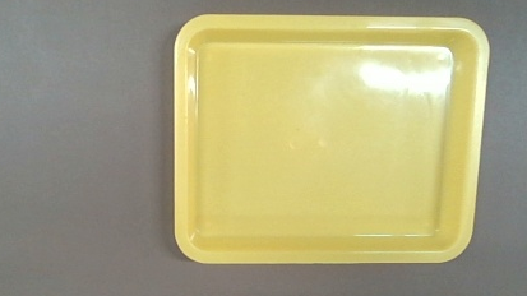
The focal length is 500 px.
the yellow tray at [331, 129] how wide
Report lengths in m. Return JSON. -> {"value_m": 0.34}
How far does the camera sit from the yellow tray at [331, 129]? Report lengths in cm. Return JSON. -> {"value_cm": 56}
